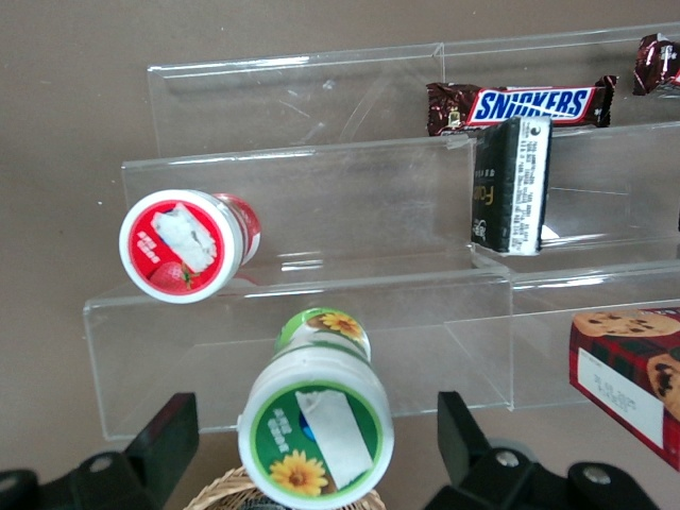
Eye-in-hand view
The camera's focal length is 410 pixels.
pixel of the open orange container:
Open orange container not visible
